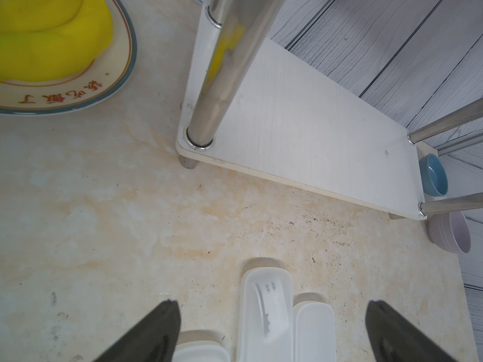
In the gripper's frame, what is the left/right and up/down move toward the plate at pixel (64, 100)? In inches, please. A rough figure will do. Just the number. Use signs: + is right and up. (-8, 3)
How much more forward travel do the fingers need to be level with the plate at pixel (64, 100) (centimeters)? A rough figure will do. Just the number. 15
